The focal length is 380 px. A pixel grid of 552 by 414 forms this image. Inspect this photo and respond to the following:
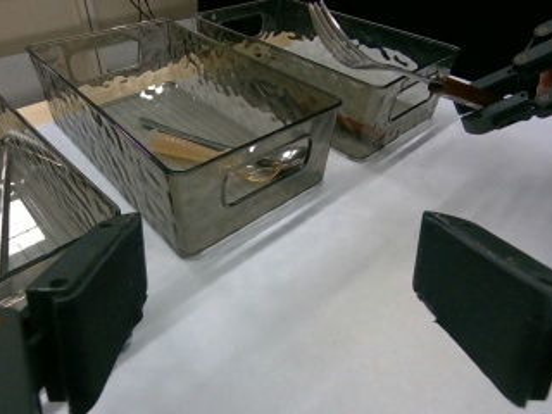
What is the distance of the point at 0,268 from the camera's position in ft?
0.78

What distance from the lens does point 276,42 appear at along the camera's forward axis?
0.56 metres

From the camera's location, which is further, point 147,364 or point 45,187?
point 45,187

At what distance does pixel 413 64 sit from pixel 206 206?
32.4 cm

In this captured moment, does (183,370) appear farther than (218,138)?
No

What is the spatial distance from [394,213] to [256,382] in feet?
0.59

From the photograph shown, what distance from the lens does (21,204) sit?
28.2 cm

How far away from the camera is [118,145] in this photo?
25.5 centimetres

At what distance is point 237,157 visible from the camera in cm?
23.4

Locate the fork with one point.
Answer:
(356,54)

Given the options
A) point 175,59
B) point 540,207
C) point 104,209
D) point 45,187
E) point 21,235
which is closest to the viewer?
point 104,209

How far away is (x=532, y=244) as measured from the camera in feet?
0.98

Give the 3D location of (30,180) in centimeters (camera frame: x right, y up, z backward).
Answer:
(-20.8, 2.3, -30.3)

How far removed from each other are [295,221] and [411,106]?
0.615 ft

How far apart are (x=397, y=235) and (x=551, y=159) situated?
0.728 feet

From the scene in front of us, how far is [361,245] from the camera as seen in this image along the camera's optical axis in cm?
28.3

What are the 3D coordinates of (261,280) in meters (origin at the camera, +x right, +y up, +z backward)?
(-0.010, -0.049, -0.252)

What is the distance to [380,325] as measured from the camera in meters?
0.23
